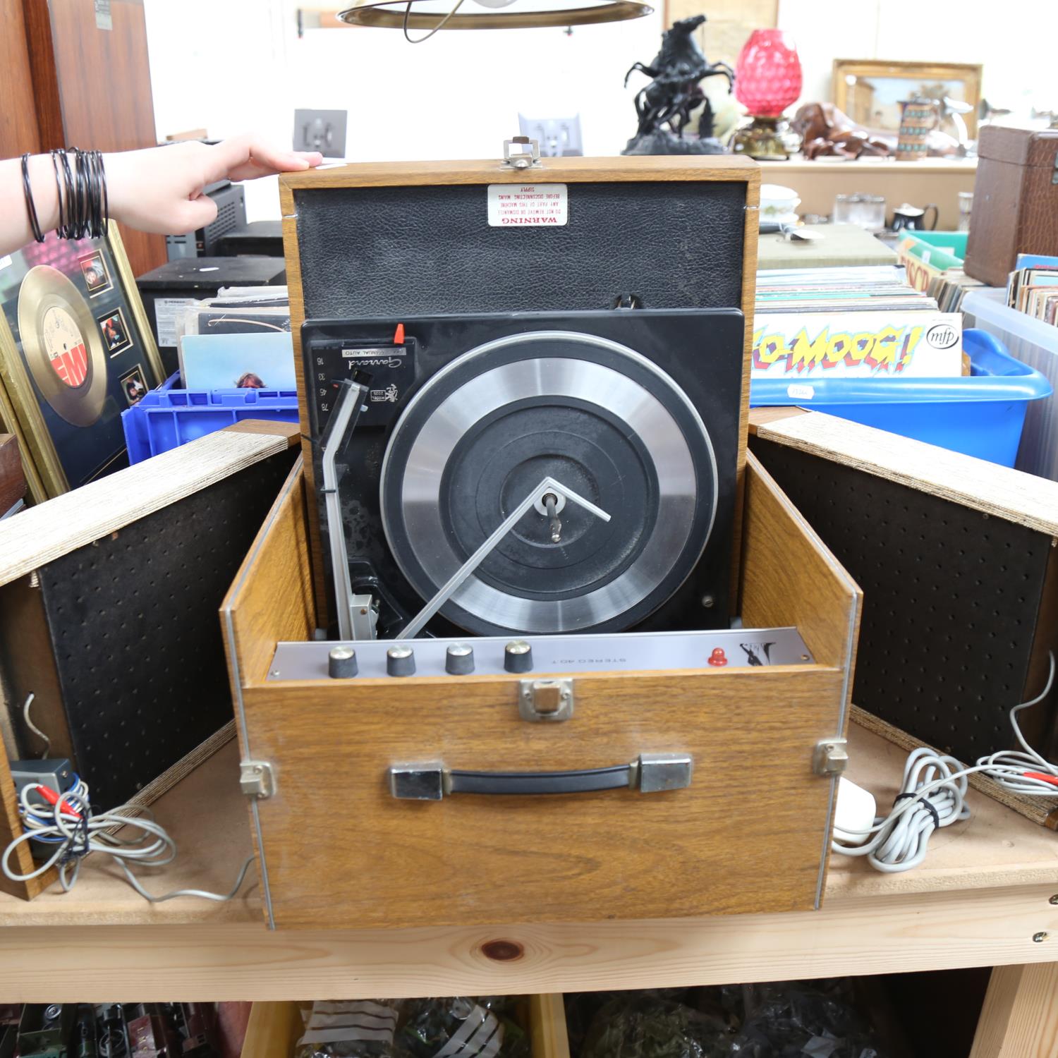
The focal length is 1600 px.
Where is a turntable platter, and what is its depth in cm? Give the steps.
Pixel: (571, 446)
Edges: (381, 487), (714, 480)
Size in the image = √((714 − 381)² + (487 − 480)²) = 333 px
Actual size ≈ 29.9 cm
Depth = focal length × actual size ÷ size in the image = 1600 × 29.9 ÷ 333 = 143.7 cm
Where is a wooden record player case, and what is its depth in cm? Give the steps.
Pixel: (479, 713)
Edges: (516, 173), (548, 920)
Size in the image = √((548 − 516)² + (920 − 173)²) = 748 px
Actual size ≈ 59.4 cm
Depth = focal length × actual size ÷ size in the image = 1600 × 59.4 ÷ 748 = 127.1 cm
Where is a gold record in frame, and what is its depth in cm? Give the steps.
Pixel: (63, 345)
Edges: (37, 264), (88, 425)
Size in the image = √((88 − 37)² + (425 − 264)²) = 169 px
Actual size ≈ 18.6 cm
Depth = focal length × actual size ÷ size in the image = 1600 × 18.6 ÷ 169 = 176.1 cm
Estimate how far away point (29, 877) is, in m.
1.323
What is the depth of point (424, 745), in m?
1.233
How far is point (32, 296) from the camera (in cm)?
171.3
